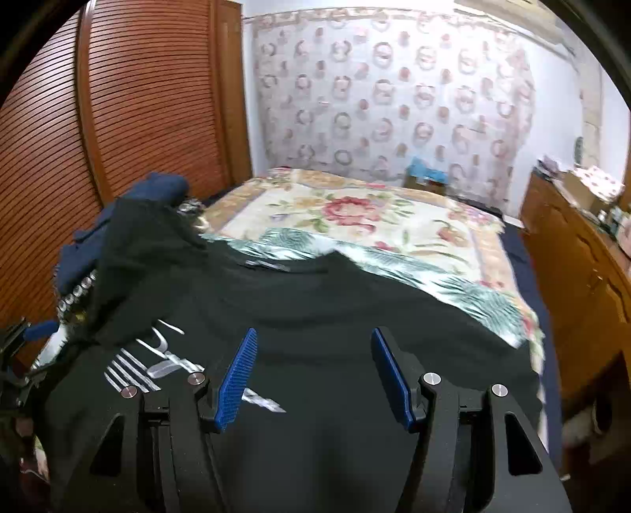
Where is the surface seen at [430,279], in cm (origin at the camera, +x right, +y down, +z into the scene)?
(15.4, 0.9, 30.4)

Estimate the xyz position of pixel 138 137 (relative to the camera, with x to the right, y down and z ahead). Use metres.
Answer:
(-0.711, -0.544, 0.680)

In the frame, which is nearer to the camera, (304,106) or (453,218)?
(453,218)

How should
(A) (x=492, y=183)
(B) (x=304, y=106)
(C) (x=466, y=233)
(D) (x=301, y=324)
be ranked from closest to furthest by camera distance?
(D) (x=301, y=324), (C) (x=466, y=233), (A) (x=492, y=183), (B) (x=304, y=106)

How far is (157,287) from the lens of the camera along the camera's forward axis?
27.2 centimetres

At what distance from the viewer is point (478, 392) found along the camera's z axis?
0.067m

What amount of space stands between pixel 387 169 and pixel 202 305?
161.9cm

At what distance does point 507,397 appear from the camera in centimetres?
5.7

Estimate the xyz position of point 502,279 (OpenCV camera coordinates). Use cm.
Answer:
(55.3, 2.0, 57.6)

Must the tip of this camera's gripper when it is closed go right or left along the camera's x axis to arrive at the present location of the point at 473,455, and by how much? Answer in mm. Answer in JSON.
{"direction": "right", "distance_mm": 50}

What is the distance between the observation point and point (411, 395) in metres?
0.069

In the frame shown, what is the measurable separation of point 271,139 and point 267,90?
421 mm

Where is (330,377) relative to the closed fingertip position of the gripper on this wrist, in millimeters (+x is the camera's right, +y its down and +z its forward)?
(11, 48, 57)

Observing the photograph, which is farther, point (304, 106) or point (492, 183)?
point (304, 106)

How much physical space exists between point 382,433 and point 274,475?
8.4cm

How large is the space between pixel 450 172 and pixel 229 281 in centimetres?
160.7

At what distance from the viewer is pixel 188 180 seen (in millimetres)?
1028

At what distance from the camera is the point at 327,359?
19.9 centimetres

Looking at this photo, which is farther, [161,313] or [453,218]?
[453,218]

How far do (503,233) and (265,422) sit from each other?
1077 mm

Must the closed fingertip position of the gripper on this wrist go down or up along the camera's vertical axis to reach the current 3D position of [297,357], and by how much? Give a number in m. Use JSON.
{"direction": "down", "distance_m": 0.035}

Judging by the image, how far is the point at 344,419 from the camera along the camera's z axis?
0.521 ft

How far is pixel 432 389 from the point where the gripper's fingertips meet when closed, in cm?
7.1

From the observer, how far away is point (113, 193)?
2.168 feet

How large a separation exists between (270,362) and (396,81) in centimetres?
163.0

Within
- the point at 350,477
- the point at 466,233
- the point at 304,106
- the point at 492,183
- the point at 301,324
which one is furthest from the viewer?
the point at 304,106

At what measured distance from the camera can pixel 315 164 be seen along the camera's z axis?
175.0 centimetres
